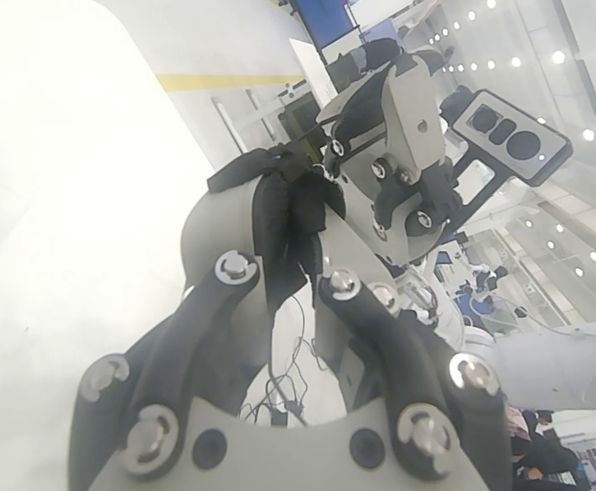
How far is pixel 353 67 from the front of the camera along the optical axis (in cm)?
316.3

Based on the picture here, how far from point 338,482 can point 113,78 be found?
635mm

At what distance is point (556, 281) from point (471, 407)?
6.99m

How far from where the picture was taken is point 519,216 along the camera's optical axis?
253.98 inches

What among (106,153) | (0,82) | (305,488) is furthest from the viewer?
(106,153)

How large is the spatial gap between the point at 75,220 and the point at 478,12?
296.55 inches

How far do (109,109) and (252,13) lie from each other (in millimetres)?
4195

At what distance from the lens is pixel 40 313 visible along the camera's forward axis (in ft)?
1.17

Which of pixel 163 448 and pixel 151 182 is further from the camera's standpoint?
pixel 151 182

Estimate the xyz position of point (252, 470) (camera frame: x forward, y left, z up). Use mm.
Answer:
(63, 7, -33)

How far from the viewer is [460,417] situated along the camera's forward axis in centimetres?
7.1

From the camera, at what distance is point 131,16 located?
70.07 inches

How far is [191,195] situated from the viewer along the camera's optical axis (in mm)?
621

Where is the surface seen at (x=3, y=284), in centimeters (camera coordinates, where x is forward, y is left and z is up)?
(33.4, 26.0, -3.0)

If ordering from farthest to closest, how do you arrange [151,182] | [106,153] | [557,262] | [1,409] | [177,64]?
[557,262] > [177,64] > [151,182] > [106,153] > [1,409]

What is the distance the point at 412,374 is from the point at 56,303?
393mm

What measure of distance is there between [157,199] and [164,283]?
12.8 cm

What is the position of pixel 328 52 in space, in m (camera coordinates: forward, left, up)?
(5.653, -0.513, 3.277)

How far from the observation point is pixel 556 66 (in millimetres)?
5472

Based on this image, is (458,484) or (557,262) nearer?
(458,484)

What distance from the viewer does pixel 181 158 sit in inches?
24.69

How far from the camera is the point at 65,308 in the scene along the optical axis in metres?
0.38

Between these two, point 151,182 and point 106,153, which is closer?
point 106,153
